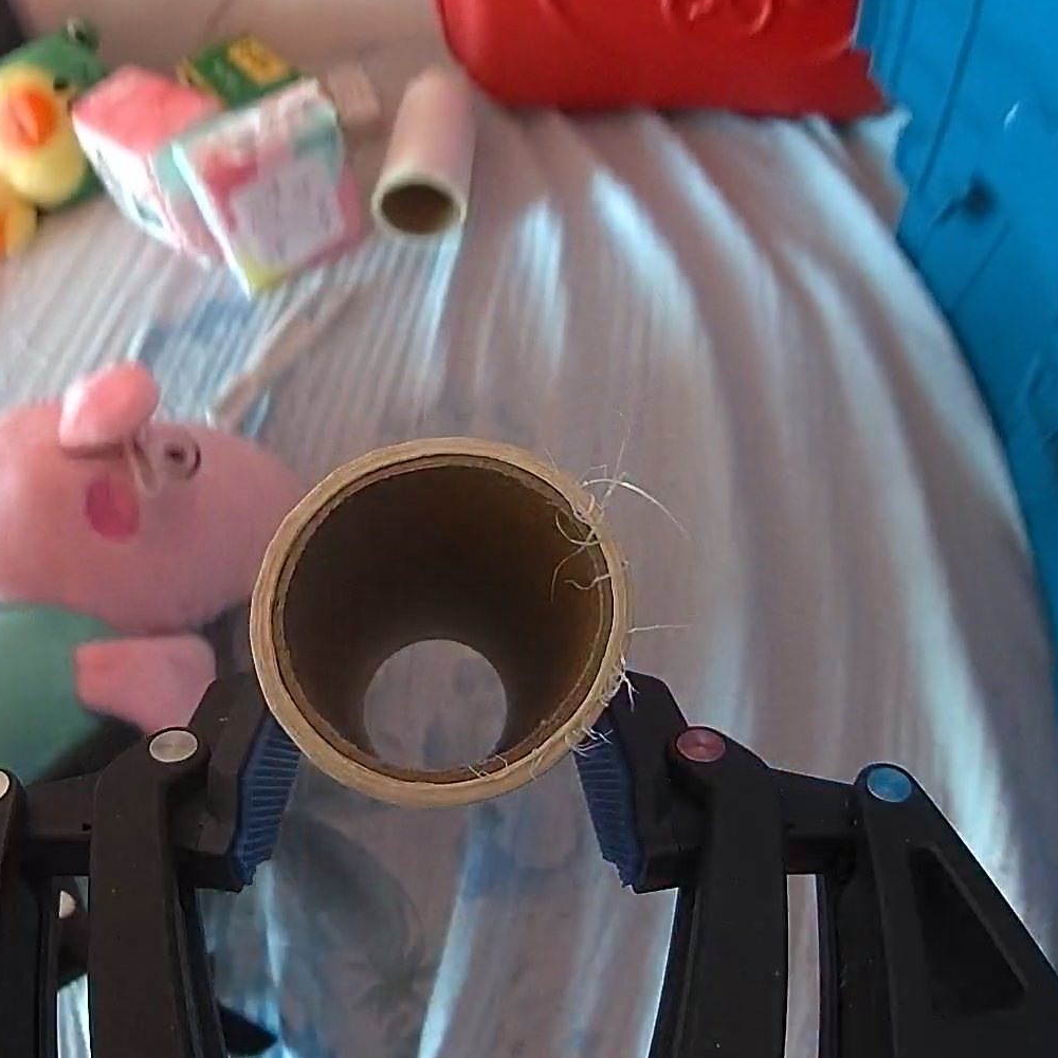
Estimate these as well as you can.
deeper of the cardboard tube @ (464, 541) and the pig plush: The pig plush
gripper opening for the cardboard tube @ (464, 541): 0.045 m
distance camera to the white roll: 0.290 m
